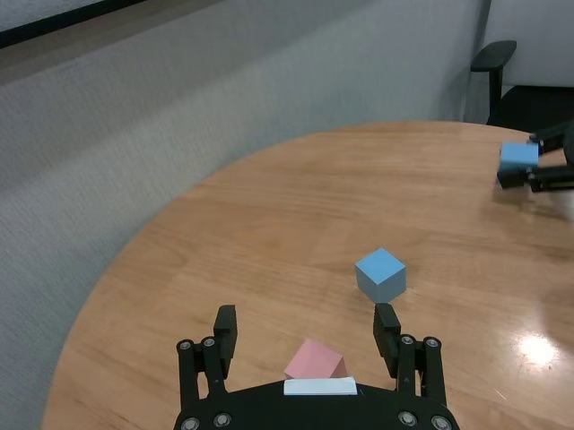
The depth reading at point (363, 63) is 0.761 m.
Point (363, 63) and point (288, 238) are 0.544 m apart.
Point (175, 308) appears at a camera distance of 0.350 m.
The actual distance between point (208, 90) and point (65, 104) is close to 0.189 m.
